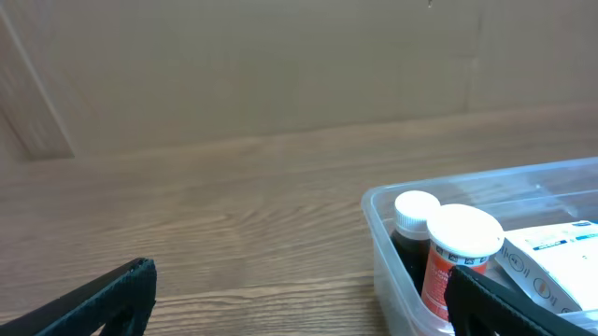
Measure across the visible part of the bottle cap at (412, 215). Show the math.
Real size ≈ 3.4 cm
Edges: (405, 237), (421, 191)
Size in pixels = √((421 - 405)² + (237 - 191)²) = 49 px
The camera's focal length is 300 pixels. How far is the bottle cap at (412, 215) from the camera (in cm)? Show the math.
Depth = focal length · real size / size in pixels = 300 · 3.4 / 49 = 20.8 cm
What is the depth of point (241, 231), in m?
0.370
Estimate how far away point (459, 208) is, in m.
0.160
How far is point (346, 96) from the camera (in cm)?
60.4
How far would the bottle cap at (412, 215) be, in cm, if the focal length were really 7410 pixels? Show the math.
Depth = focal length · real size / size in pixels = 7410 · 3.4 / 49 = 514.2 cm
